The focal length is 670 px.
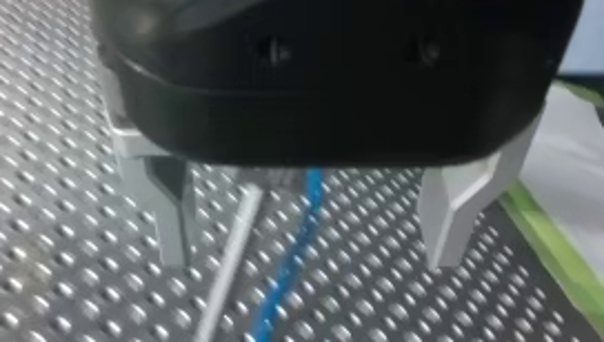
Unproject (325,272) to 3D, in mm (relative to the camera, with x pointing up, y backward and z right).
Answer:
(-54, -357, 12)

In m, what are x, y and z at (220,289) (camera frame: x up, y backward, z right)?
(-0.041, -0.230, -0.028)

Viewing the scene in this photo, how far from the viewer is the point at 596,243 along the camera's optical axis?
0.52m

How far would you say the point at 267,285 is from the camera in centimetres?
33.6

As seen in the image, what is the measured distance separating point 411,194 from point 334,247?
110 mm

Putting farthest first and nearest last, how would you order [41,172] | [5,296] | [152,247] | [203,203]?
[203,203]
[41,172]
[152,247]
[5,296]

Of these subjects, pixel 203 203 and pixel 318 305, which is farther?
pixel 203 203

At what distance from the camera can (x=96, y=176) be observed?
35.9 centimetres

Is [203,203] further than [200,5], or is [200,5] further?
[203,203]

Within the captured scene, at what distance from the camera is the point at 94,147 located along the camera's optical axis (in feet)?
1.25

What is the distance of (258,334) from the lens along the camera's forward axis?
0.30 metres

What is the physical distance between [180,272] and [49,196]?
0.08 m

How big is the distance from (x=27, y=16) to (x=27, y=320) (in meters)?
0.31

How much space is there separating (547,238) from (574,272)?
0.113 feet

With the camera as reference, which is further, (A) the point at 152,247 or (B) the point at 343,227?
(B) the point at 343,227

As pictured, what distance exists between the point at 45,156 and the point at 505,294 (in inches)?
10.80

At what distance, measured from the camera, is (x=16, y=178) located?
0.33 metres

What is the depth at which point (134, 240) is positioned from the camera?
0.32 metres

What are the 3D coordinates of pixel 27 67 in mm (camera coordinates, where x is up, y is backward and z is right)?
(67, -432, -177)

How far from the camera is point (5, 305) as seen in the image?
26.2 cm

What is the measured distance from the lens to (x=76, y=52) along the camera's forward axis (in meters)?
0.48

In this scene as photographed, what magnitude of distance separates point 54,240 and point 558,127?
0.59 meters

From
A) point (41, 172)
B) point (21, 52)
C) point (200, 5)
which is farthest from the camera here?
point (21, 52)
